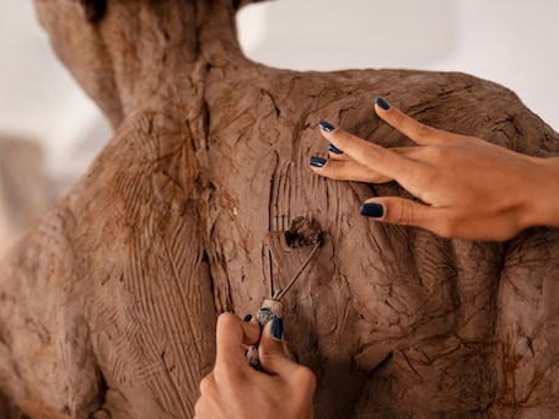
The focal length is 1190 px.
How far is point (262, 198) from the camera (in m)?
0.953
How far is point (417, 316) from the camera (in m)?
0.885
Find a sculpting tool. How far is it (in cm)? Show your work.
Pixel: (274, 300)
Edge pixels: (248, 363), (310, 220)
Span in the image = sqrt((310 - 248)^2 + (363 - 220)^2) = 156 px
Actual span: about 12.0 cm
Distance from the camera = focal length * actual span / span in the image = 1190 * 12.0 / 156 = 91.5 cm
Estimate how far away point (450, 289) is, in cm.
88.5
